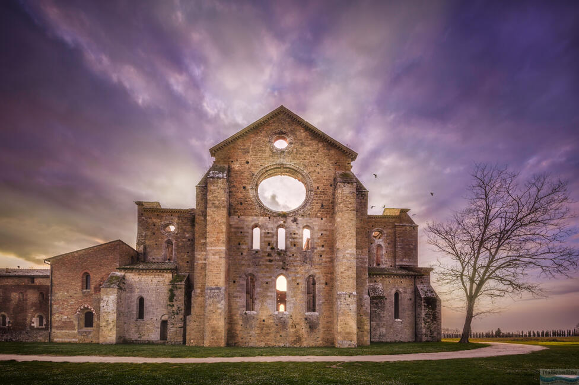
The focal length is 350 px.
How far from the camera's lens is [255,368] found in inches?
464

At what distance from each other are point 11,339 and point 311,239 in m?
21.5

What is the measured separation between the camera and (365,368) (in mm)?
12234

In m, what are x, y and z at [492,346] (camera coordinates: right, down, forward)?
(11.87, 9.01, 20.22)

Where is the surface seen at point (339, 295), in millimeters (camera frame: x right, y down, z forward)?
(2886, 5909, 19922)

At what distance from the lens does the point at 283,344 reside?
20.2m

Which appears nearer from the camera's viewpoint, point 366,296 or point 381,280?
point 366,296

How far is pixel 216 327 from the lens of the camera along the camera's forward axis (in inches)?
754

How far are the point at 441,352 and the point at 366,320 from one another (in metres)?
4.72

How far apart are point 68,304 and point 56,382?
1589cm

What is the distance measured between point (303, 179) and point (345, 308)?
27.2ft

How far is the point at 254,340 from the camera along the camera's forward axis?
797 inches

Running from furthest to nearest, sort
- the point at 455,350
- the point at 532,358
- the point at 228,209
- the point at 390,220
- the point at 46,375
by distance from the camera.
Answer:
the point at 390,220 → the point at 228,209 → the point at 455,350 → the point at 532,358 → the point at 46,375

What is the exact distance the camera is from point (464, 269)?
23.6m

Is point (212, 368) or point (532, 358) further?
point (532, 358)

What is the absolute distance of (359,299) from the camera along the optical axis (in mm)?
20969

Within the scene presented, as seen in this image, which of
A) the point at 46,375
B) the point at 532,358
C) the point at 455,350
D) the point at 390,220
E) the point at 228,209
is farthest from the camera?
the point at 390,220

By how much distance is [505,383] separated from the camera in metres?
9.80

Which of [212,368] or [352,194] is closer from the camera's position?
[212,368]

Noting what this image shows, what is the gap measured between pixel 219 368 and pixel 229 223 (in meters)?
10.5

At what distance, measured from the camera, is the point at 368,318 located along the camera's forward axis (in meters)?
20.7

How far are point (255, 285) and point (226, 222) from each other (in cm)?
422

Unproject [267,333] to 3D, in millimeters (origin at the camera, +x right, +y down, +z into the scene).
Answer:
(-1276, 8320, 20391)
